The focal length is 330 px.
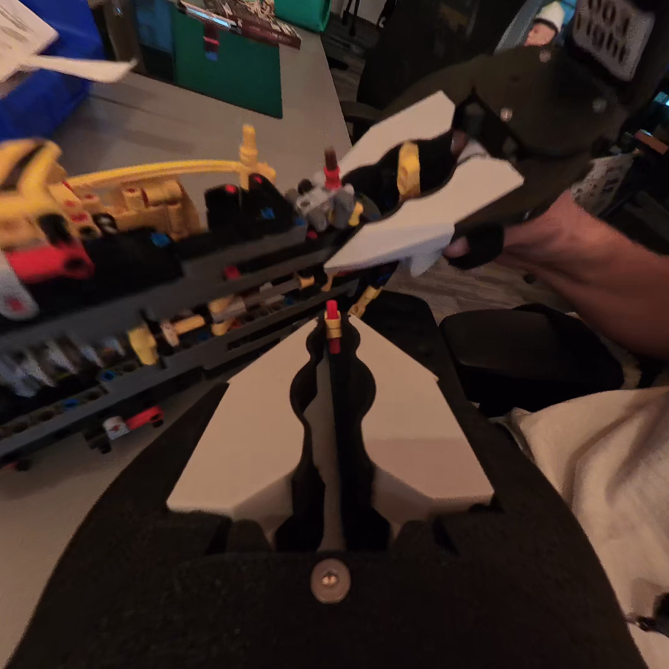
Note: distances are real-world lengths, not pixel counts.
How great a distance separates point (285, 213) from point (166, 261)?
5.0 cm

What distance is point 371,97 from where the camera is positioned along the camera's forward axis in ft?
3.52

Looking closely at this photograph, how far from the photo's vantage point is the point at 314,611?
44 millimetres

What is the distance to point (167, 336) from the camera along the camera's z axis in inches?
5.12

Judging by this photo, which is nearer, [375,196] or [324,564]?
[324,564]

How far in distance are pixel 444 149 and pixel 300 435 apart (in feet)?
0.57

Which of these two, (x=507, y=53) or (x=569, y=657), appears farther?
(x=507, y=53)

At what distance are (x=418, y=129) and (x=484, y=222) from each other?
0.06 meters

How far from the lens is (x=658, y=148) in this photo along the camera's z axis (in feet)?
5.00

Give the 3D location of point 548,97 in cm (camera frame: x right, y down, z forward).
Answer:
(10.5, -11.5, 16.8)

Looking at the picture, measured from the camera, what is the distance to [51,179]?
0.403ft

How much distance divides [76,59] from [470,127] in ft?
1.19

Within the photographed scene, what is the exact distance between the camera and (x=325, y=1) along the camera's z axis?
38.00 inches

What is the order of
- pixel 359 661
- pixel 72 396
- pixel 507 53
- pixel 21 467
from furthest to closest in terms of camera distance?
pixel 507 53
pixel 21 467
pixel 72 396
pixel 359 661

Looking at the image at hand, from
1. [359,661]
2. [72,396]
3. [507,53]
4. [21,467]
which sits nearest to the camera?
[359,661]

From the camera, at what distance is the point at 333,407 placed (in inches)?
8.61

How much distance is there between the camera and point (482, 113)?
175 millimetres

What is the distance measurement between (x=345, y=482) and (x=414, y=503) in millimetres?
132

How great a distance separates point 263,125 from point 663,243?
69.51 inches

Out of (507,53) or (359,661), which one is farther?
(507,53)

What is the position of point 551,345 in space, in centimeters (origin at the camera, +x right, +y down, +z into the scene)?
(24.4, 1.4, 36.9)

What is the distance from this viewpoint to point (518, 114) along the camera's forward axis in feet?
0.55

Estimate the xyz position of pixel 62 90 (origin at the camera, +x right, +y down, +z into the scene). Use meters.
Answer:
(-0.229, -0.204, 0.293)
